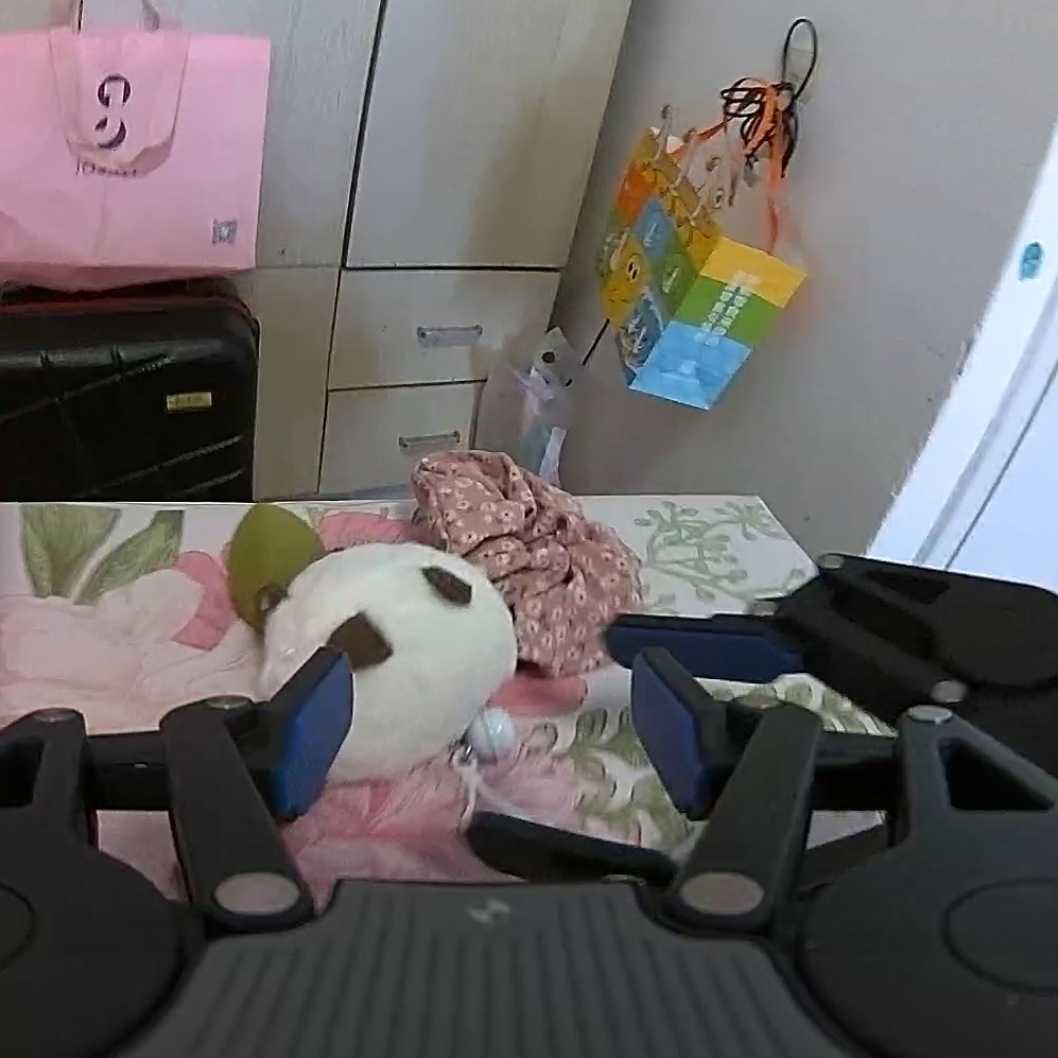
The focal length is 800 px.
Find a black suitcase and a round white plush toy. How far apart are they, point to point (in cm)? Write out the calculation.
Black suitcase: at (123, 392), depth ≈ 72.2 cm
Round white plush toy: at (423, 631), depth ≈ 22.9 cm
Gap across the image ≈ 36.1 cm
Depth gap = 72.2 - 22.9 = 49.3 cm
Distance = sqrt(gap across the image^2 + depth gap^2) = sqrt(36.1^2 + 49.3^2) = 61.1 cm
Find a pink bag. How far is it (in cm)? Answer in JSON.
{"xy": [117, 148], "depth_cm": 68.1}
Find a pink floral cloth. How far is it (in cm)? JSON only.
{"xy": [566, 574], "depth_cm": 30.6}
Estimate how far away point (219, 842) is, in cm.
6.7
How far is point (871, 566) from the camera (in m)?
0.21
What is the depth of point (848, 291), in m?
0.69
